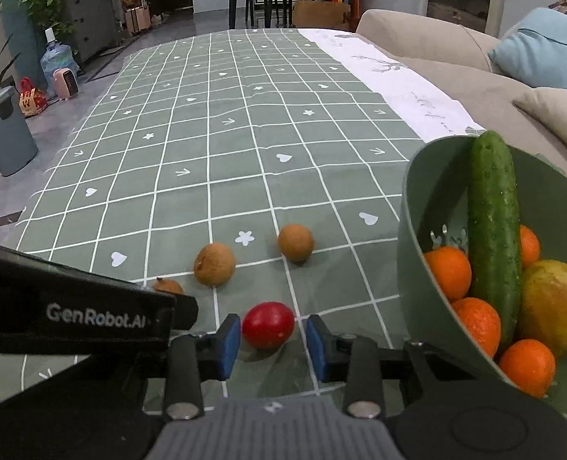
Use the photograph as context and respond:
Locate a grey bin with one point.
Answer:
(6, 135)

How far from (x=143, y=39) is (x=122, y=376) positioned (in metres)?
3.950

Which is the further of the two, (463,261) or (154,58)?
(154,58)

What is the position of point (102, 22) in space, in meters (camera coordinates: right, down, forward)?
(-1.880, -2.244, 2.308)

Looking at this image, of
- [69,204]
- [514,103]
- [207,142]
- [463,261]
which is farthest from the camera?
[514,103]

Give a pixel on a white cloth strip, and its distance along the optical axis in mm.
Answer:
(395, 77), 488 mm

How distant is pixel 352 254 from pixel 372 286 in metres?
0.029

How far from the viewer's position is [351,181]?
0.270m

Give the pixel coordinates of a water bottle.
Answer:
(58, 63)

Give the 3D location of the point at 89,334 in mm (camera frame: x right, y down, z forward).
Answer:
(-47, 25, 61)

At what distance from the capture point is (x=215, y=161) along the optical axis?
0.959ft

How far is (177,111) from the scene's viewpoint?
379 mm

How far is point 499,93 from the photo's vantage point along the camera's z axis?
0.488 m

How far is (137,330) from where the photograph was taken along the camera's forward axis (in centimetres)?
7.8

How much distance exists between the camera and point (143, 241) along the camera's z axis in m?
0.223

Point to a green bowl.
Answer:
(415,234)

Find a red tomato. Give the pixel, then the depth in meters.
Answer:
(268, 325), 0.155 meters

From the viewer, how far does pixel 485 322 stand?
0.409 ft

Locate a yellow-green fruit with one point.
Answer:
[556,307]

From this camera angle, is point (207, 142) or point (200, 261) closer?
point (200, 261)

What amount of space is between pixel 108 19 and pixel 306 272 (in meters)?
3.801

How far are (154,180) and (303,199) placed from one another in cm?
14.2

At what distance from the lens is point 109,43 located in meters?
2.582
